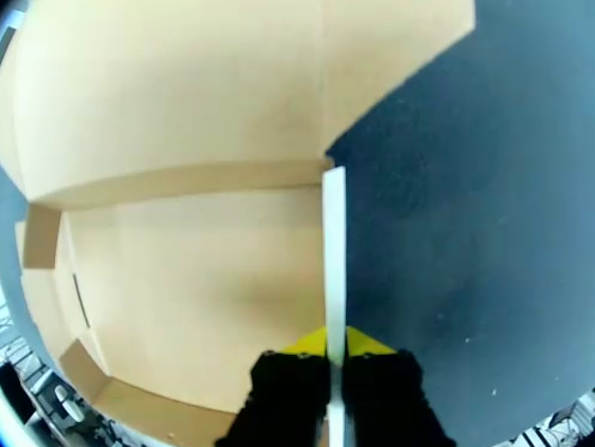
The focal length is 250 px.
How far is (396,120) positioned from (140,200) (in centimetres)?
13.0

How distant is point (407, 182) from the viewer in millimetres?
98

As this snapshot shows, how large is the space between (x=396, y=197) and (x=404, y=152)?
2.0cm

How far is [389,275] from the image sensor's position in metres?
0.103

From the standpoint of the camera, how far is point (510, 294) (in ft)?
0.310

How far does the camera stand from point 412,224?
10.0 centimetres

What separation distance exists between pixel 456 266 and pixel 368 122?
0.077 m

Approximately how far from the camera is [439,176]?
9.6 centimetres

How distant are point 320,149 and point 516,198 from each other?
0.102 meters

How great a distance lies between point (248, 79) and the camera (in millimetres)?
102

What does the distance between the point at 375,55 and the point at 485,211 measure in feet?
0.297

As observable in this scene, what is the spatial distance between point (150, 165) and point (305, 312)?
0.105 meters

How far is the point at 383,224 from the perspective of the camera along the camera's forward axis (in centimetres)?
10.1

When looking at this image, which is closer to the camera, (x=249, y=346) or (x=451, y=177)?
(x=451, y=177)

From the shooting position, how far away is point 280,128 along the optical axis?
0.103m

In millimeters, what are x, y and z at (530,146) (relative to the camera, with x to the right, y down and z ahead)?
(121, -43, 85)

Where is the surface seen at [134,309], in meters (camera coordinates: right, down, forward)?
(-0.104, 0.051, 0.126)

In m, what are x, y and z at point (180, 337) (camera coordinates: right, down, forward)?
(-0.069, 0.063, 0.122)

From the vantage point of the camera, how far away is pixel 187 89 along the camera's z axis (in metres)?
0.106
